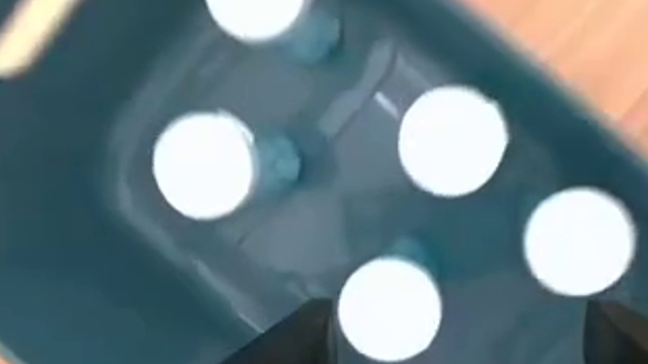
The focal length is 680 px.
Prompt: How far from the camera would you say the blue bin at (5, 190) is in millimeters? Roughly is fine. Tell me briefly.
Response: 207 millimetres, roughly.

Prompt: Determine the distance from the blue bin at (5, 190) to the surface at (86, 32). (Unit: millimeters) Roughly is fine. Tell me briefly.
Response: About 52 millimetres, straight-line.

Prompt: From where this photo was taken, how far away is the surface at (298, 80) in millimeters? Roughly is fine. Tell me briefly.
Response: Looks like 236 millimetres.

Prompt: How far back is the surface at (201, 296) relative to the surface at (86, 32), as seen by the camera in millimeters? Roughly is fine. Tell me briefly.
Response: Estimated 32 millimetres.

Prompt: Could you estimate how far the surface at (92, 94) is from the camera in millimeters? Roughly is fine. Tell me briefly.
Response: 229 millimetres, roughly.

